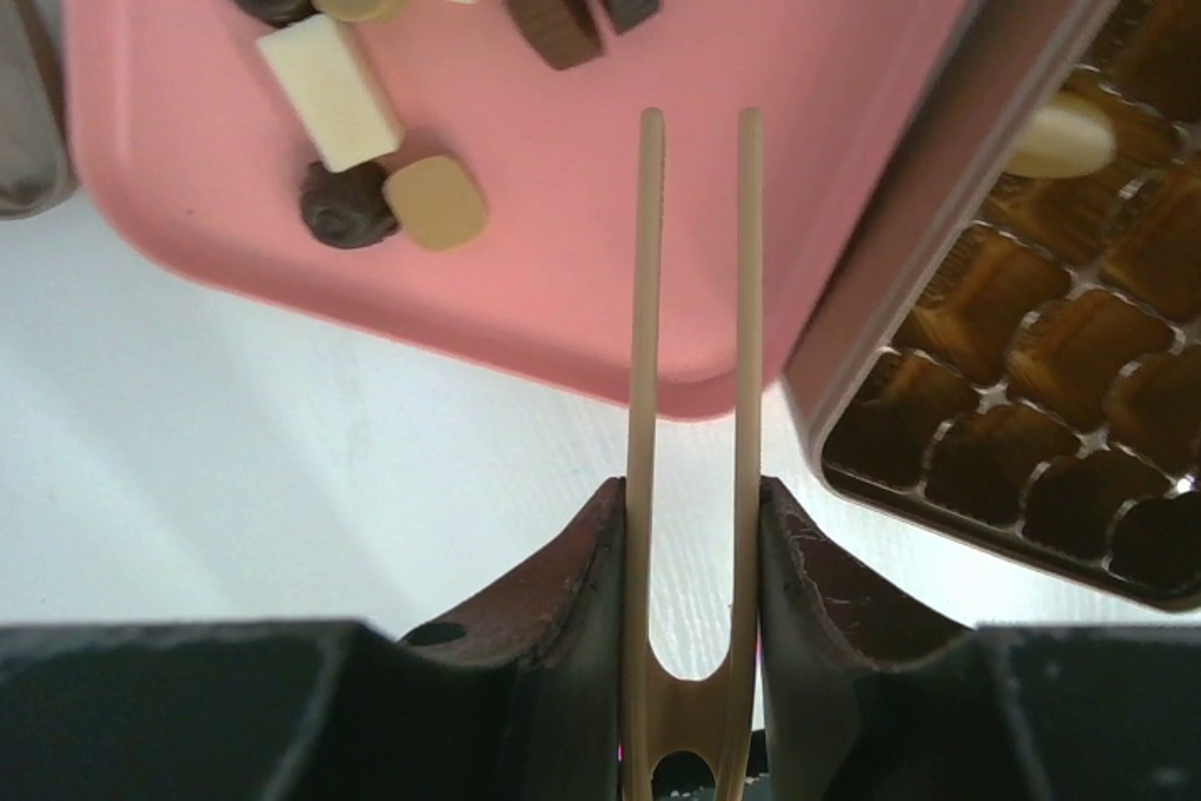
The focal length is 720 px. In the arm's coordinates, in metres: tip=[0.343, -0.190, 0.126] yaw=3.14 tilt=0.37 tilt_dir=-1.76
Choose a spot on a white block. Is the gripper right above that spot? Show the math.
White block: pixel (311, 54)
Where the gripper would land: (672, 293)
Error right in the image ≈ -0.094 m
Error up in the image ≈ 0.077 m
Image right, in the arm's axes = (cos(yaw), sin(yaw)) = (cos(3.14), sin(3.14)) = (-1.000, 0.002)
Image up, in the arm's axes = (-sin(yaw), cos(yaw)) = (-0.002, -1.000)
Move = error right × image right + error up × image up = -0.094 × (-1.000, 0.002) + 0.077 × (-0.002, -1.000) = (0.094, -0.077) m
Target = tip + move = (0.343, -0.190) + (0.094, -0.077) = (0.437, -0.267) m
Length of the move = √(0.094² + (-0.077)²) = 0.122 m
Lined up (within 0.02 m)? 0.122 ≥ 0.02, so no
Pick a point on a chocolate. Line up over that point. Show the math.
Chocolate: pixel (346, 212)
Where the gripper would land: (672, 293)
Error right in the image ≈ -0.095 m
Error up in the image ≈ 0.035 m
Image right, in the arm's axes = (cos(yaw), sin(yaw)) = (cos(3.14), sin(3.14)) = (-1.000, 0.002)
Image up, in the arm's axes = (-sin(yaw), cos(yaw)) = (-0.002, -1.000)
Move = error right × image right + error up × image up = -0.095 × (-1.000, 0.002) + 0.035 × (-0.002, -1.000) = (0.095, -0.035) m
Target = tip + move = (0.343, -0.190) + (0.095, -0.035) = (0.438, -0.225) m
Length of the move = √(0.095² + (-0.035)²) = 0.101 m
Lined up before moving (within 0.02 m)? 0.101 ≥ 0.02, so no
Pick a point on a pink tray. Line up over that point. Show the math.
Pink tray: pixel (194, 154)
Where the gripper would land: (672, 293)
Error right in the image ≈ -0.142 m
Error up in the image ≈ 0.050 m
Image right, in the arm's axes = (cos(yaw), sin(yaw)) = (cos(3.14), sin(3.14)) = (-1.000, 0.002)
Image up, in the arm's axes = (-sin(yaw), cos(yaw)) = (-0.002, -1.000)
Move = error right × image right + error up × image up = -0.142 × (-1.000, 0.002) + 0.050 × (-0.002, -1.000) = (0.142, -0.050) m
Target = tip + move = (0.343, -0.190) + (0.142, -0.050) = (0.485, -0.240) m
Length of the move = √(0.142² + (-0.050)²) = 0.151 m
Lined up before moving (within 0.02 m)? 0.151 ≥ 0.02, so no
